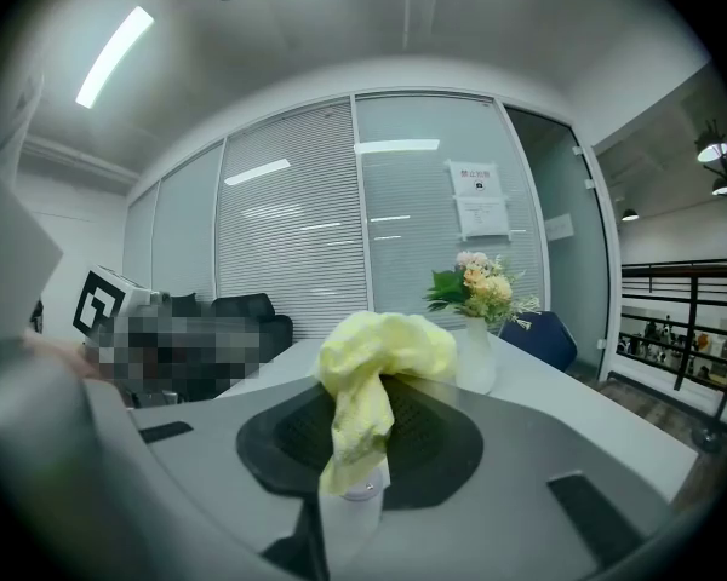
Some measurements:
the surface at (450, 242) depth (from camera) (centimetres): 94.8
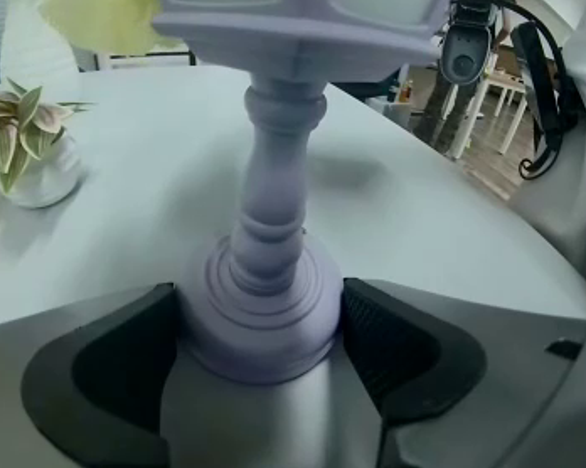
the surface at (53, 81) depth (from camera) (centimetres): 17.7
